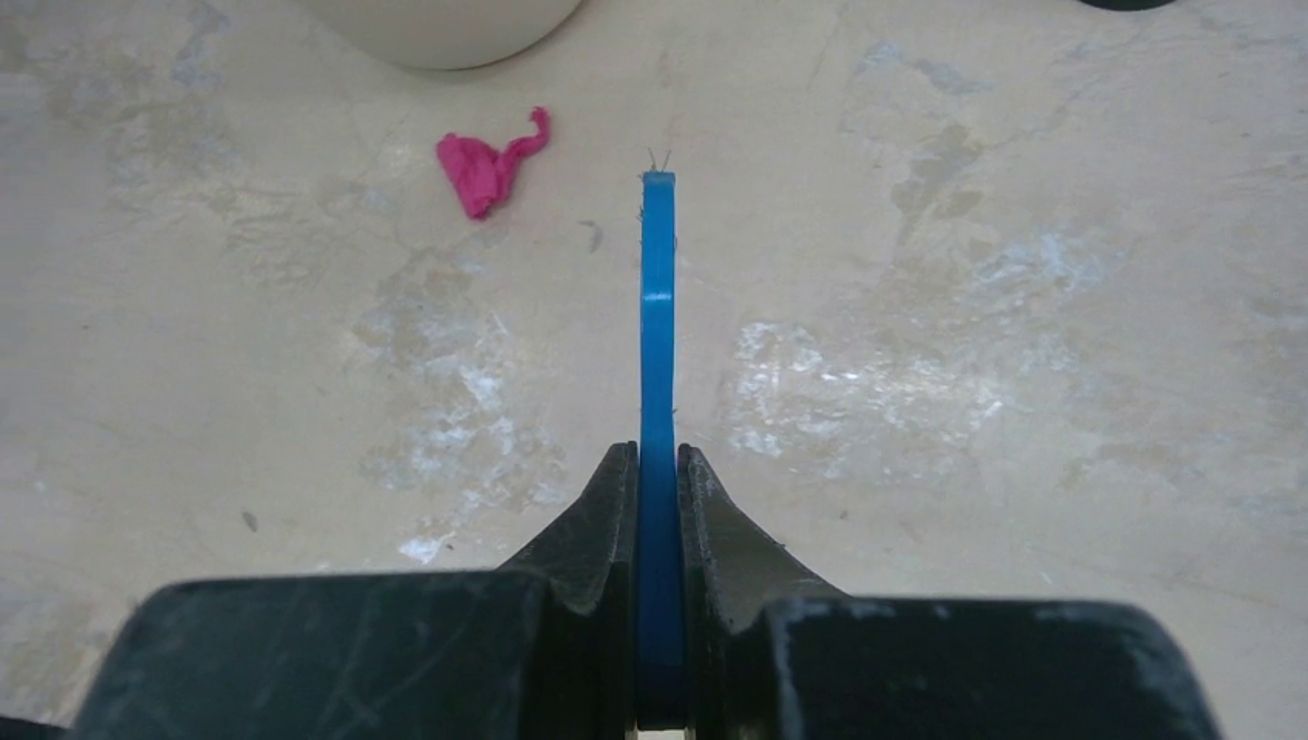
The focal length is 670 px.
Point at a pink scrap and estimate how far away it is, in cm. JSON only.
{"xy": [478, 168], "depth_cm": 38.3}
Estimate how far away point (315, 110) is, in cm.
41.6
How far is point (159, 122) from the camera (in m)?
0.429
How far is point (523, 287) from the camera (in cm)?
39.3
